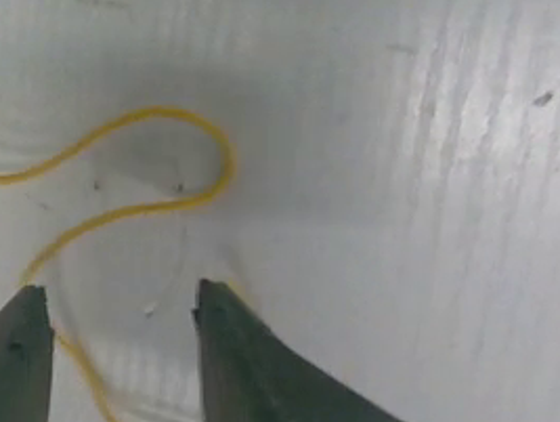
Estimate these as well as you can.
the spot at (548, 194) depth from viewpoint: 16.3 centimeters
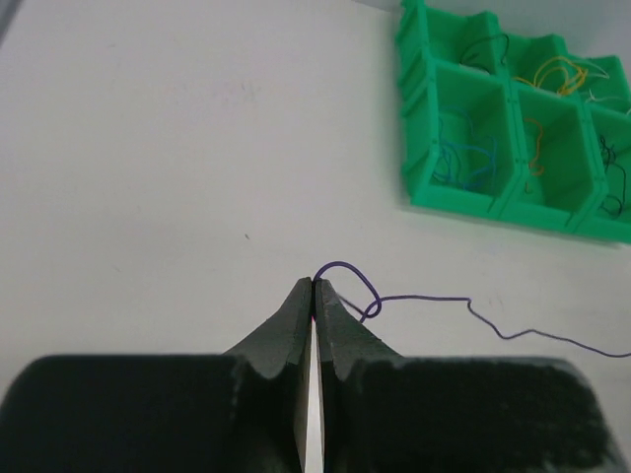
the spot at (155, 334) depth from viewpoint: 35.9 centimeters
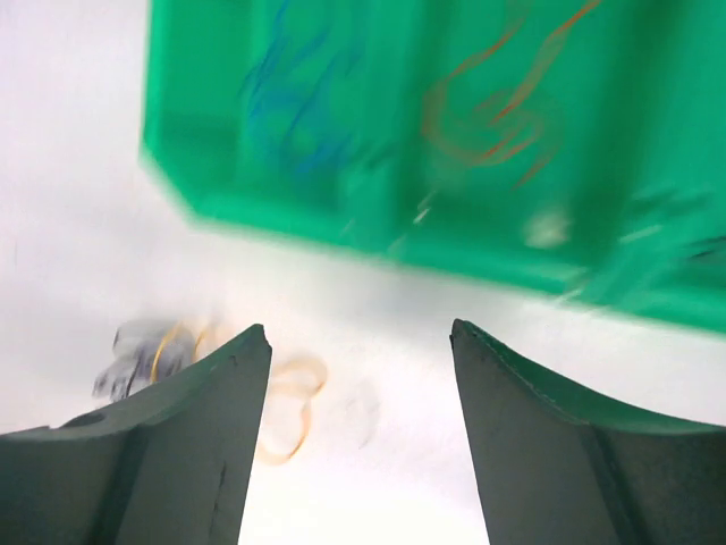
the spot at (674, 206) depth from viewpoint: 16.5 centimeters
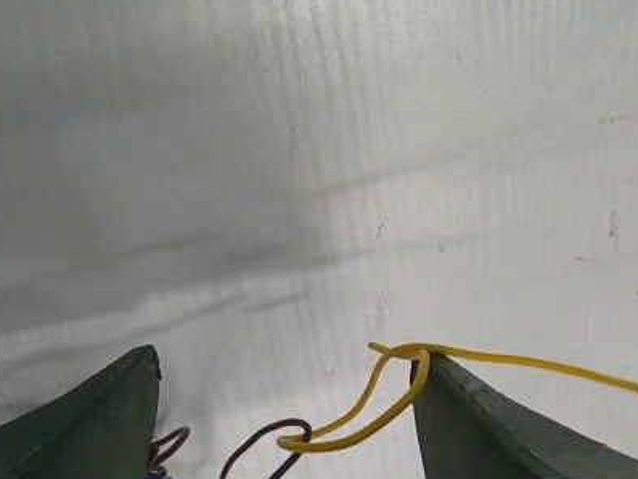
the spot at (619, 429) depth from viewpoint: 23.8 centimeters
